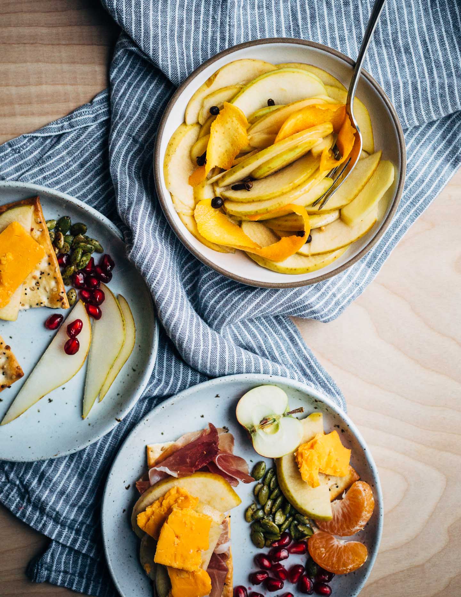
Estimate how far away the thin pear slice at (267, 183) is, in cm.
66.3
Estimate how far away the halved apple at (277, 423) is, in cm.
71.3
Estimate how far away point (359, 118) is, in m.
0.677
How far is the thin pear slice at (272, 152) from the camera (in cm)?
65.4
